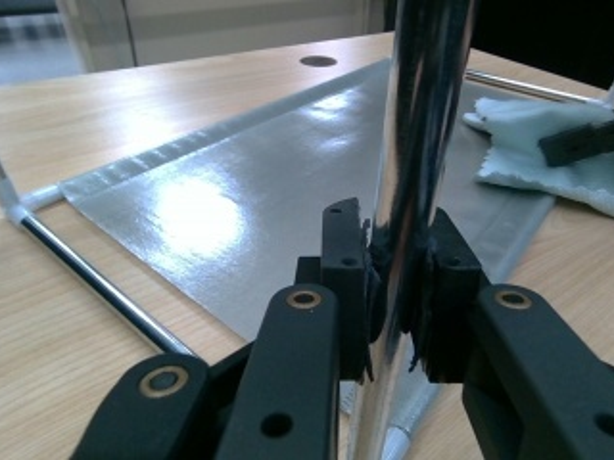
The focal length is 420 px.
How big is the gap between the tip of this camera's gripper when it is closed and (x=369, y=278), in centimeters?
2.8

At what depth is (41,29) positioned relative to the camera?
3372 millimetres

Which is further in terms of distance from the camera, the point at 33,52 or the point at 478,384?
the point at 33,52

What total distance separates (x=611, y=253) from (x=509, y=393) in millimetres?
242

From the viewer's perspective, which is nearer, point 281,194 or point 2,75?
point 281,194

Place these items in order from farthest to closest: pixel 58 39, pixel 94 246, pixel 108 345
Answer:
pixel 58 39 → pixel 94 246 → pixel 108 345

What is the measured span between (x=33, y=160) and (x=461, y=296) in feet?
1.173

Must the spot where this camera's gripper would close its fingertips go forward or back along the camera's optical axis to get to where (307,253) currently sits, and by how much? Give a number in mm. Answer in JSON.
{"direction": "forward", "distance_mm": 133}

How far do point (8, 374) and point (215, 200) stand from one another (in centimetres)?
14.8

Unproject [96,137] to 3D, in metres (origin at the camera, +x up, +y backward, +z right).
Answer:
(0.079, -0.368, -0.178)

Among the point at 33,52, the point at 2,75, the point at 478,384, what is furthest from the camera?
the point at 33,52

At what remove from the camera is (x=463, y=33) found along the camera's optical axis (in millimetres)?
64

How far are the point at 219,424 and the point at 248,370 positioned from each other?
1.3 cm

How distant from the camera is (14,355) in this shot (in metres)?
0.194

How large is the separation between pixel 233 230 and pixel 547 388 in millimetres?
227

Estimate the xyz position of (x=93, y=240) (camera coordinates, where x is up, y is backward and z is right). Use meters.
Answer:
(-0.006, -0.257, -0.126)

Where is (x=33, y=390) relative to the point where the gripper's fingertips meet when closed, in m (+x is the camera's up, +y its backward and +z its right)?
(-0.059, -0.068, -0.131)

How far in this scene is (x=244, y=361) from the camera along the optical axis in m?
0.073

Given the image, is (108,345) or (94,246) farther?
(94,246)

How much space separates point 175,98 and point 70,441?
0.354 meters

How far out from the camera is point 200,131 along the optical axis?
378 mm

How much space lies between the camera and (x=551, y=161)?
0.305 meters

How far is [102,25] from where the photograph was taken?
142.1cm

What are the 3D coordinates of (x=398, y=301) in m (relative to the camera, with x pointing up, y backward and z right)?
(-0.015, -0.088, 0.020)

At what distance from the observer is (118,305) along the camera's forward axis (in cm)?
21.6

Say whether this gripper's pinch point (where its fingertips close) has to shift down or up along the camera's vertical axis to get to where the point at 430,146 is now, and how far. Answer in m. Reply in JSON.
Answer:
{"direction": "up", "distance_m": 0.022}

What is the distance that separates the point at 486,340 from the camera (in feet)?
0.223
